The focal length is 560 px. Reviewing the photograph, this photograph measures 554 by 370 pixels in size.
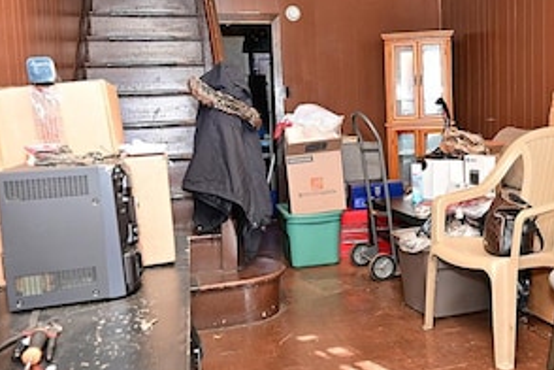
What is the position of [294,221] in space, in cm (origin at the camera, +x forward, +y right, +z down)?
(442, 16, 28)

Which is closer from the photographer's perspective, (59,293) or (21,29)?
(59,293)

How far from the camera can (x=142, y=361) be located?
3.98ft

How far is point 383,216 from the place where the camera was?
4.54m

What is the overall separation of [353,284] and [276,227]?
1.18 metres

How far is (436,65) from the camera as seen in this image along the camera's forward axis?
5.71 m

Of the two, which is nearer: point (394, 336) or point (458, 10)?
point (394, 336)

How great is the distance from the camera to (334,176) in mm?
4408

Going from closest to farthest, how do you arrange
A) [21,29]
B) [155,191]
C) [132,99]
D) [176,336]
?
[176,336], [155,191], [21,29], [132,99]

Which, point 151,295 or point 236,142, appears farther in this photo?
point 236,142

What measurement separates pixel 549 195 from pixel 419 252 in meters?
0.82

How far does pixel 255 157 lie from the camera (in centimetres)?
344

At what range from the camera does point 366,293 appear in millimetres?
3767

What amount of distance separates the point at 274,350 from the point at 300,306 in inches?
25.3

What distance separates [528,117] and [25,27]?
13.3 feet

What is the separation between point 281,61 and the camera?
6.17 metres

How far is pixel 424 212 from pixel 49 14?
100 inches

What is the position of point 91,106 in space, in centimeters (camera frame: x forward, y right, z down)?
(199, -62, -27)

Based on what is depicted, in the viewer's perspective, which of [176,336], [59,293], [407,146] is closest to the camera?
[176,336]

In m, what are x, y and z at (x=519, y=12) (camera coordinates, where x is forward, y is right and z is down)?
(4.77, 2.21, -1.57)

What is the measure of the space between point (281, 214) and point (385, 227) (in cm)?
87

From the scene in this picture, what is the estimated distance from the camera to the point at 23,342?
1.31 meters

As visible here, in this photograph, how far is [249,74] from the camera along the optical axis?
778 cm
